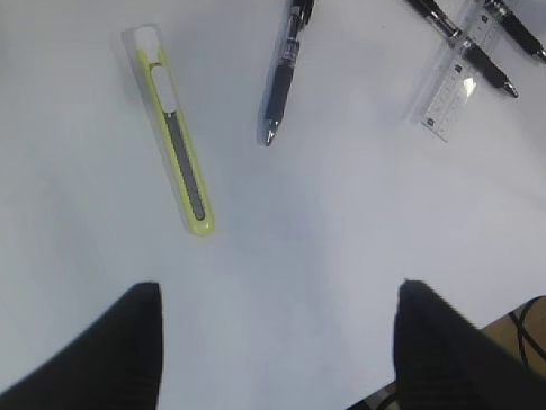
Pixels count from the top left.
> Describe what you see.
Below my two dark gripper fingers is a pale tabletop with a yellow-green utility knife, some black pens and a clear ruler, and a bit of wooden floor shows at the lower right.
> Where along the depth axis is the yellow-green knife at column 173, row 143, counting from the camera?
Approximately 33 cm.
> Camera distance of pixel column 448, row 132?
Approximately 41 cm.
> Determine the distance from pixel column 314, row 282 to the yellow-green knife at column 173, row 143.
I'd say 13 cm.
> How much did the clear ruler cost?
I can't tell its price.
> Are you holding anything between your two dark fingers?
No, there's nothing between my fingers.
